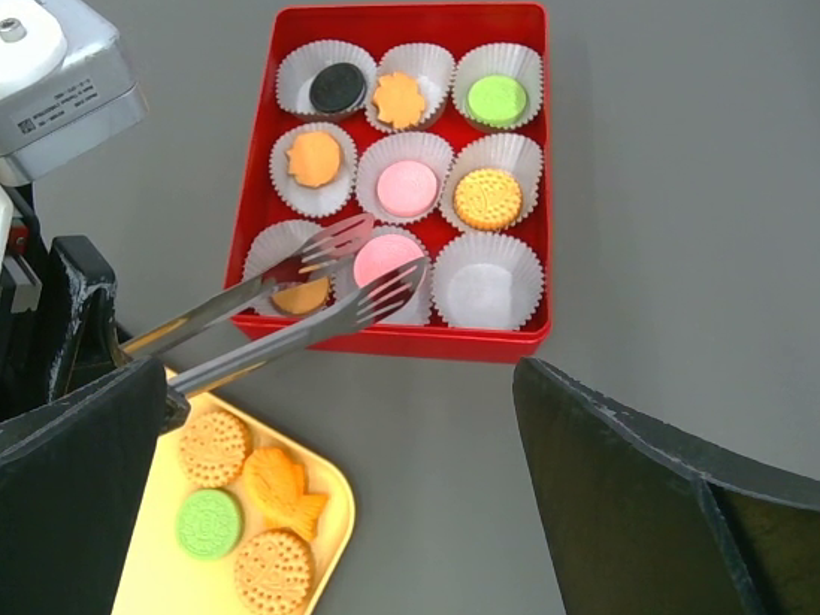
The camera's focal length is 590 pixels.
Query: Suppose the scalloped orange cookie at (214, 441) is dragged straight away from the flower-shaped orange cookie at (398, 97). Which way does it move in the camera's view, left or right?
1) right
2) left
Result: 2)
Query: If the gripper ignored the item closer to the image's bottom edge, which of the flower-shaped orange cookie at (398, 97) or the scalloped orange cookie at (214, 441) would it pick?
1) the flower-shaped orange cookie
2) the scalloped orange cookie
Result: 1)
